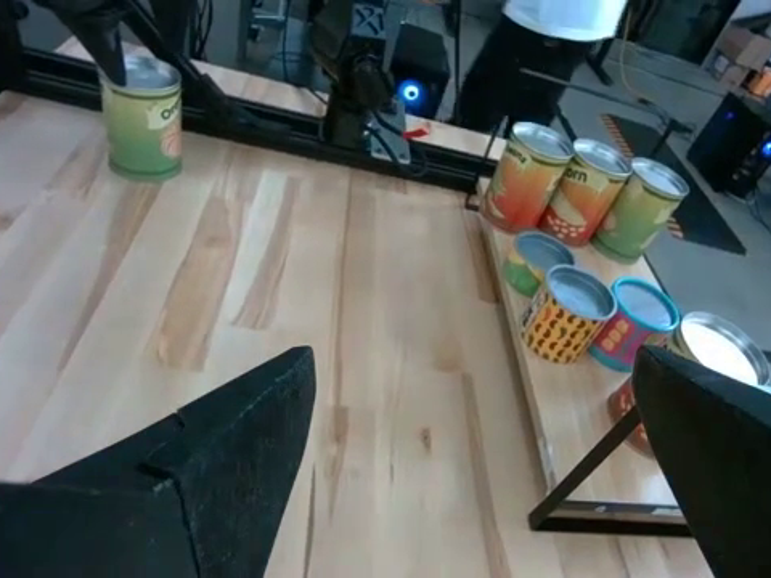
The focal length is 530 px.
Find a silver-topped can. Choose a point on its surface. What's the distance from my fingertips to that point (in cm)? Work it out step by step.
Where the fingertips would meet: at (488, 375), depth ≈ 10.9 cm
Silver-topped can: at (654, 191), depth ≈ 53.7 cm
Ahead = object depth − fingertip depth = 53.7 − 10.9 = 42.8 cm
Right of the fingertips ≈ 21.3 cm
Down from the fingertips ≈ -11.6 cm
Straight-line distance = √(ahead² + right² + down²) = √(42.8² + 21.3² + (-11.6)²) = 49.2 cm
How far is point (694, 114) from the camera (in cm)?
420.7
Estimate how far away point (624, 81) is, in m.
4.259
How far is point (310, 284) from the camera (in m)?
0.487
